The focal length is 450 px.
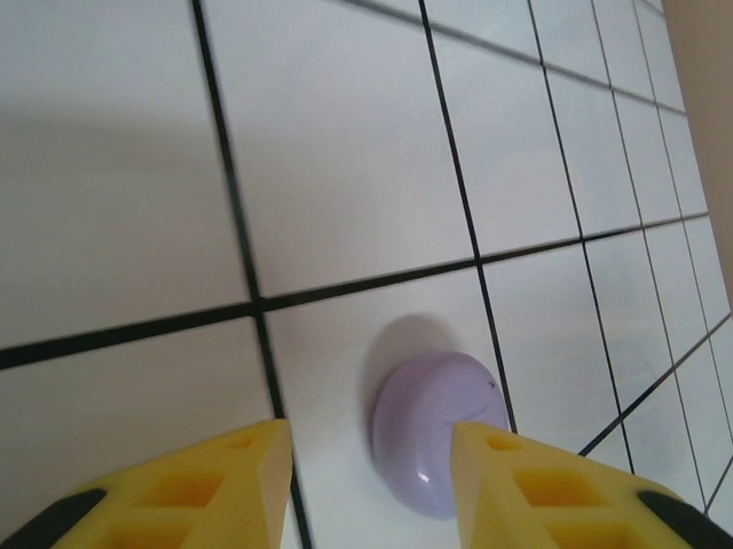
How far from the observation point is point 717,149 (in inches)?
19.00

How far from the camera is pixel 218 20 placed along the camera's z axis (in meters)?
0.12

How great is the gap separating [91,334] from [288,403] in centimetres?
5.0

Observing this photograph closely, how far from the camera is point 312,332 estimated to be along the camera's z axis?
5.02 inches

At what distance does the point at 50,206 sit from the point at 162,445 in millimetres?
56

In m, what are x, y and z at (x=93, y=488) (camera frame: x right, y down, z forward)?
(-0.041, 0.032, 0.068)

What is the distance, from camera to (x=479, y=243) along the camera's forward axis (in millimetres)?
186

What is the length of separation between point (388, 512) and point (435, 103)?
0.15 metres

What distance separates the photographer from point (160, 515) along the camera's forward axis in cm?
6.3

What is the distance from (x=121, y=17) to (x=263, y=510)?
11.4 centimetres

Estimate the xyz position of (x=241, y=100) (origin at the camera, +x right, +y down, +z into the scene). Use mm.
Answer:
(-34, -49, 124)

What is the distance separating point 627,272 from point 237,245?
0.26 m

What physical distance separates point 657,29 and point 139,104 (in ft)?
1.62

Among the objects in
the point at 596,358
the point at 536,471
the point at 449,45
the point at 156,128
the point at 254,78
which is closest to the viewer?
the point at 536,471

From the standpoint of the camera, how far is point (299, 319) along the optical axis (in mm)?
126

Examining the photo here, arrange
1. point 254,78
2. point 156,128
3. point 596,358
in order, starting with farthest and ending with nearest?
point 596,358
point 254,78
point 156,128

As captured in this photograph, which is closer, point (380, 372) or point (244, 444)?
point (244, 444)

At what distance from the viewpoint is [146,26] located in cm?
11.0

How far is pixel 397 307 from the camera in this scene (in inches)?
5.93

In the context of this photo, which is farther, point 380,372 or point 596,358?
point 596,358

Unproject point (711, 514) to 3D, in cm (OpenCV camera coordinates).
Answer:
(24.4, 16.6, 31.5)

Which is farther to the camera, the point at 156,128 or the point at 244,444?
the point at 156,128

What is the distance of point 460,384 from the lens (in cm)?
13.5
